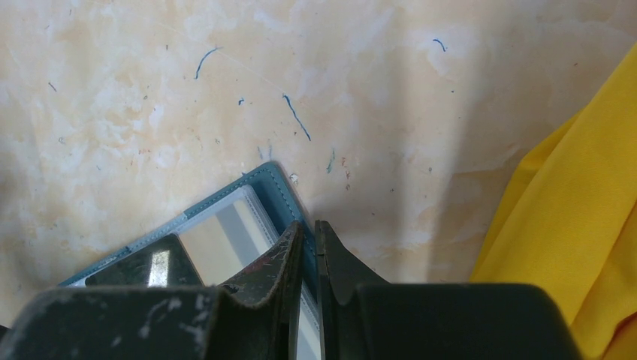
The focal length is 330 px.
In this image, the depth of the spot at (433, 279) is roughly 5.6 inches.
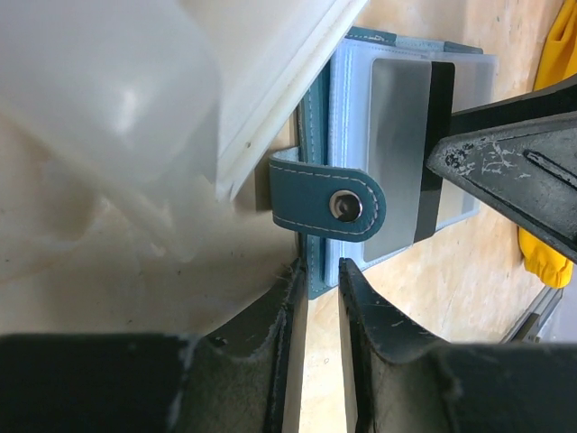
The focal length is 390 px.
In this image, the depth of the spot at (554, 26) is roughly 12.7 inches.
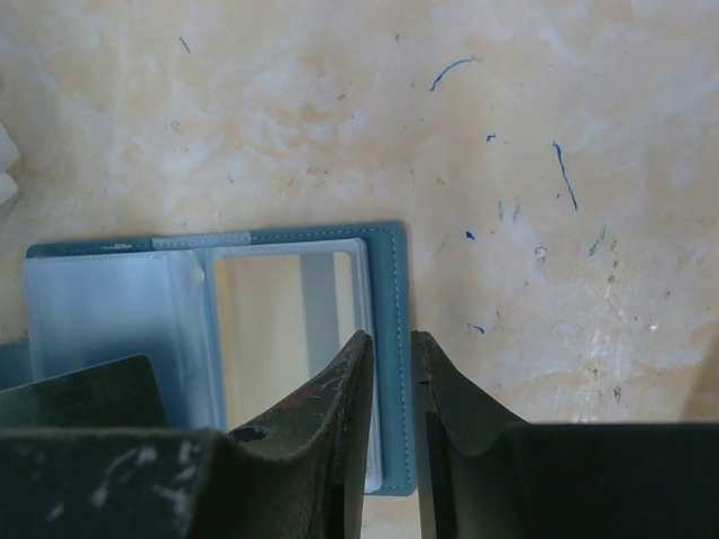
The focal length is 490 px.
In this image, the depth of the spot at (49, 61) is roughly 8.3 inches.
